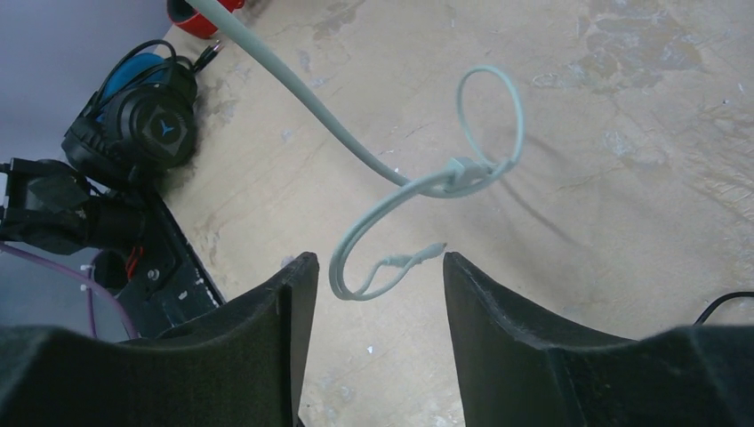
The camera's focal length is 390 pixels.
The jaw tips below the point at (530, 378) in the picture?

No.

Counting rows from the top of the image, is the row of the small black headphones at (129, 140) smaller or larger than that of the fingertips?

The row number is smaller for the small black headphones at (129, 140).

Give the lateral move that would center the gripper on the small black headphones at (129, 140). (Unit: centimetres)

It's 28.4cm to the left.

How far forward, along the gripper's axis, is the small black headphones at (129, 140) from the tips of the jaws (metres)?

0.256m.

